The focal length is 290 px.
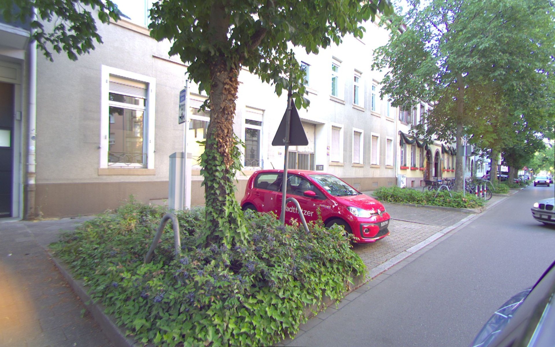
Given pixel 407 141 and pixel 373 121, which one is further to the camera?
pixel 407 141

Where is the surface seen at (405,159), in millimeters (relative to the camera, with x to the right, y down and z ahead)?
(11060, -843, 24066)

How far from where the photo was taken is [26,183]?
6.45 meters

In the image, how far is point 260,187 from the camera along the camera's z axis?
694 cm

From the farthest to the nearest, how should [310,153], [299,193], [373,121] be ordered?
1. [373,121]
2. [310,153]
3. [299,193]

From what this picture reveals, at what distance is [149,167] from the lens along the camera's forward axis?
334 inches

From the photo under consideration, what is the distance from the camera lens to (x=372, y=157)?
758 inches

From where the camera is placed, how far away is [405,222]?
8.43 metres

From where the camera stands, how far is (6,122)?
6.71 meters

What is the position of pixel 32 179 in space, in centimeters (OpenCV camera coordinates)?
(-544, 21, 648)

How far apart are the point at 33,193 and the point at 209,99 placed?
5.74 meters

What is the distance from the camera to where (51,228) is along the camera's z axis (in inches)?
230

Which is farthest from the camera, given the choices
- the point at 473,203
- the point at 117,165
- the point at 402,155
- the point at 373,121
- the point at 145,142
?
the point at 402,155

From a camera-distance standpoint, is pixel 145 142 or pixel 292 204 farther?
pixel 145 142

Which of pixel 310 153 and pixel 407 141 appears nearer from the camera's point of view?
pixel 310 153

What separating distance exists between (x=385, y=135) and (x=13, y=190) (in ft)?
66.0

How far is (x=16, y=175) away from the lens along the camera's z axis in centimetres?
675

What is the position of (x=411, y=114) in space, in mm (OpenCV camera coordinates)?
(11601, -4488, 24197)

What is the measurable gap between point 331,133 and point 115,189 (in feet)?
36.1

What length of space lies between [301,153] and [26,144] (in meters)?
10.8

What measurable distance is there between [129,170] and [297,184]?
15.5ft

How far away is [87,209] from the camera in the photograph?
7302mm

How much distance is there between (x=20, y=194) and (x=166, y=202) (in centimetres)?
392
